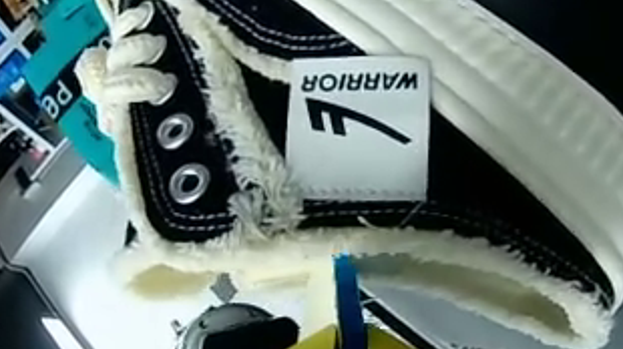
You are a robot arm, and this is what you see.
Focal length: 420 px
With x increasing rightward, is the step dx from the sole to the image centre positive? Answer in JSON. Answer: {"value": "no"}
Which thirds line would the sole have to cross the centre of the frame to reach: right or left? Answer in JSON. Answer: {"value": "left"}
